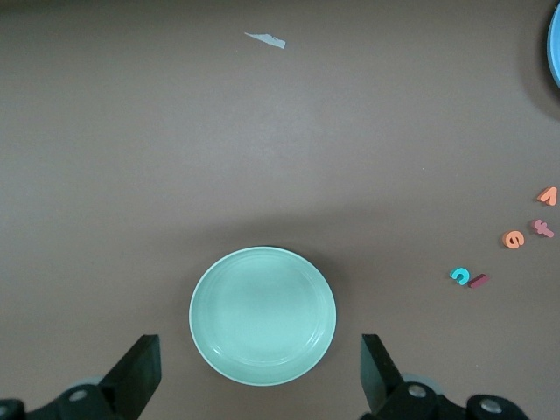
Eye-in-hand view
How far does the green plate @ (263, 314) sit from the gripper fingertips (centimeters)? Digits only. 32.3
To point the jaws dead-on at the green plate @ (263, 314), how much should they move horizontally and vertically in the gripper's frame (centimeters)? left by 1.7, down by 10.6
